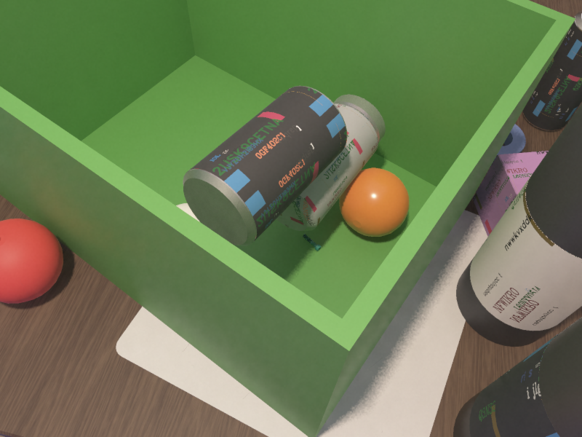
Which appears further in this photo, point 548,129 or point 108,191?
point 548,129

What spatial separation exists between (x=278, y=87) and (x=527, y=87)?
33.0cm

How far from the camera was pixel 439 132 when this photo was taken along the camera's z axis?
0.48m

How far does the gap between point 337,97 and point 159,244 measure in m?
0.32

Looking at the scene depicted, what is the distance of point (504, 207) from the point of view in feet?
1.55

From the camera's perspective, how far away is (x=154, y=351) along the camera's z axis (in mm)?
432

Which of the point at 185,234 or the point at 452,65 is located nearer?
the point at 185,234

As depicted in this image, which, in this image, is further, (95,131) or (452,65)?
(95,131)

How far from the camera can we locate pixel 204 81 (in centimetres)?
61.8

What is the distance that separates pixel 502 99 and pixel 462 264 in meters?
0.23

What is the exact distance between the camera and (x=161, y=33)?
575 millimetres

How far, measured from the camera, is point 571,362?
0.801 feet

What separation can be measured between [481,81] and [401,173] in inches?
5.91

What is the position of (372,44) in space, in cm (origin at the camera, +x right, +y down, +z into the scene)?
(7.6, -16.2, 46.1)

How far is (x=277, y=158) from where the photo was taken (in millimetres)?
334

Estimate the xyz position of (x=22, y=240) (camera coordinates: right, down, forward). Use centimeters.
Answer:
(-22.5, 1.9, 41.4)

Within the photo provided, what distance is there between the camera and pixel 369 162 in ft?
1.82
